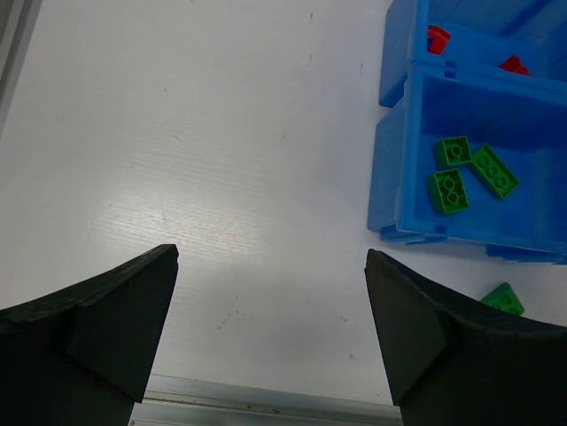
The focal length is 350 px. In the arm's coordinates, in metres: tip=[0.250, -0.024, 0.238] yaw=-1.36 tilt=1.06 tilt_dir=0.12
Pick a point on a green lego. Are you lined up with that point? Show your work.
Green lego: at (452, 150)
Going straight down, the gripper lands at: (244, 267)
Offset right in the image ~ 0.239 m
Offset up in the image ~ 0.137 m
Image right, in the arm's axes = (cos(yaw), sin(yaw)) = (cos(-1.36), sin(-1.36)) = (0.209, -0.978)
Image up, in the arm's axes = (-sin(yaw), cos(yaw)) = (0.978, 0.209)
Move = offset right * image right + offset up * image up = 0.239 * (0.209, -0.978) + 0.137 * (0.978, 0.209) = (0.184, -0.205) m
Goal = tip + move = (0.250, -0.024) + (0.184, -0.205) = (0.434, -0.229) m
Distance to move = sqrt(0.184**2 + (-0.205)**2) = 0.275 m
Lined up (within 0.02 m)? 0.275 >= 0.02, so no
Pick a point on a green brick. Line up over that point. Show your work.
Green brick: at (487, 166)
Going straight down, the gripper lands at: (244, 267)
Offset right in the image ~ 0.286 m
Offset up in the image ~ 0.121 m
Image right, in the arm's axes = (cos(yaw), sin(yaw)) = (cos(-1.36), sin(-1.36)) = (0.209, -0.978)
Image up, in the arm's axes = (-sin(yaw), cos(yaw)) = (0.978, 0.209)
Move = offset right * image right + offset up * image up = 0.286 * (0.209, -0.978) + 0.121 * (0.978, 0.209) = (0.178, -0.254) m
Goal = tip + move = (0.250, -0.024) + (0.178, -0.254) = (0.428, -0.278) m
Distance to move = sqrt(0.178**2 + (-0.254)**2) = 0.310 m
Lined up to begin with (within 0.02 m)? 0.310 >= 0.02, so no
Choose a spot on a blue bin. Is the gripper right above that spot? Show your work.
Blue bin: at (520, 120)
Going straight down, the gripper lands at: (244, 267)
Offset right in the image ~ 0.279 m
Offset up in the image ~ 0.152 m
Image right, in the arm's axes = (cos(yaw), sin(yaw)) = (cos(-1.36), sin(-1.36)) = (0.209, -0.978)
Image up, in the arm's axes = (-sin(yaw), cos(yaw)) = (0.978, 0.209)
Move = offset right * image right + offset up * image up = 0.279 * (0.209, -0.978) + 0.152 * (0.978, 0.209) = (0.207, -0.241) m
Goal = tip + move = (0.250, -0.024) + (0.207, -0.241) = (0.457, -0.265) m
Distance to move = sqrt(0.207**2 + (-0.241)**2) = 0.318 m
Lined up (within 0.02 m)? 0.318 >= 0.02, so no
